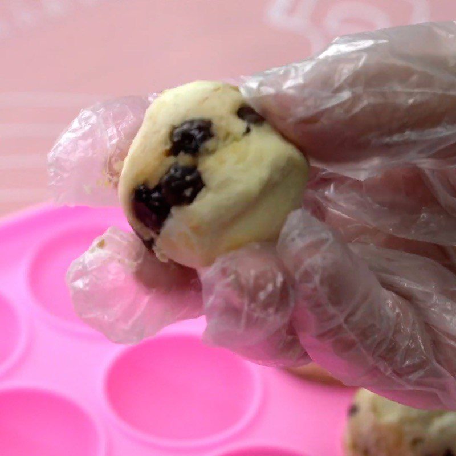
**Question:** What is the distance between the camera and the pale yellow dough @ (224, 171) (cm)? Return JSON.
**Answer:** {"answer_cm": 20.2}

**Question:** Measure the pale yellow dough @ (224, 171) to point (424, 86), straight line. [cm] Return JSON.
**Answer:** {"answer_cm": 4.6}

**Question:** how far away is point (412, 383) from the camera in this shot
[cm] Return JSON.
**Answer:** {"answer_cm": 22.3}

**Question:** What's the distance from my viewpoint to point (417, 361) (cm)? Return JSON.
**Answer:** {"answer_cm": 21.9}

